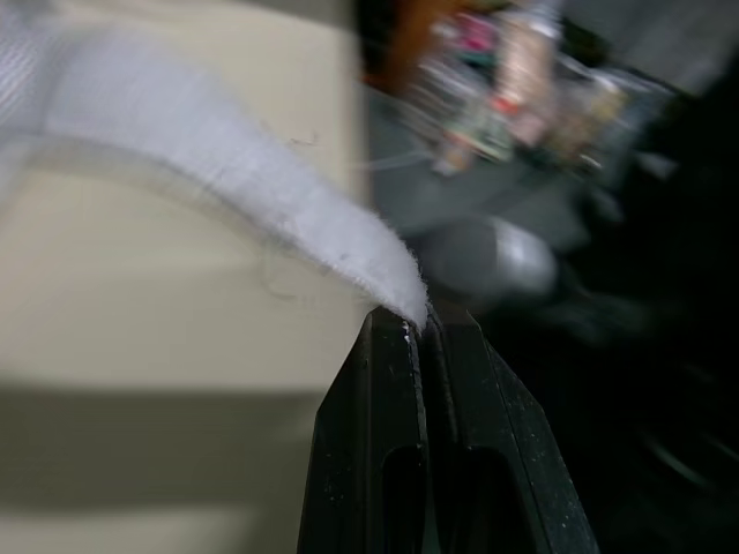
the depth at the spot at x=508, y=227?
322 mm

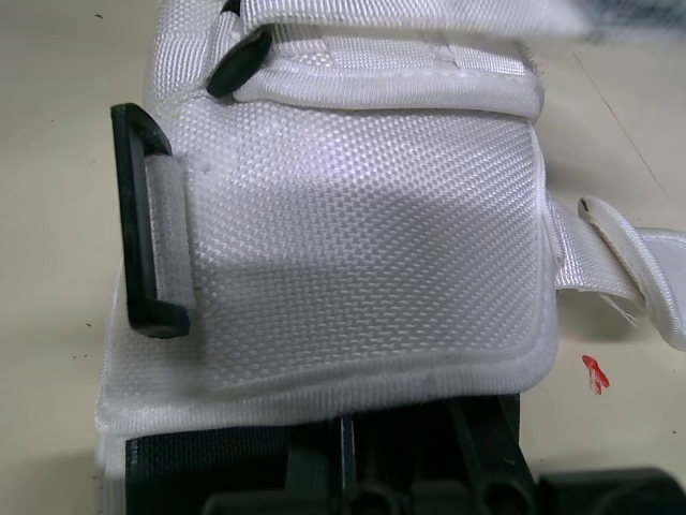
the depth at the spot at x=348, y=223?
72 mm

